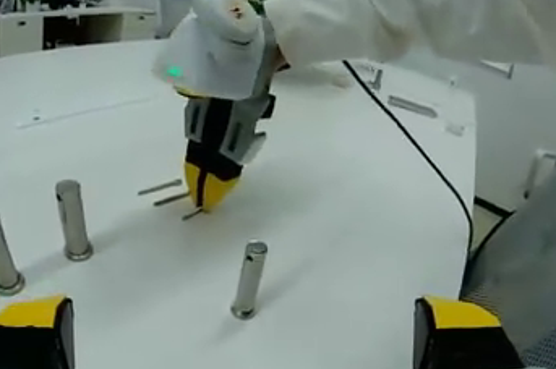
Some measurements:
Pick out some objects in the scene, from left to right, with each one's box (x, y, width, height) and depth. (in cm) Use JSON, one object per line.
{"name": "silver metal pin", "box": [55, 180, 39, 81], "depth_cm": 22.5}
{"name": "silver metal pin", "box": [232, 240, 35, 80], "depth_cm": 22.3}

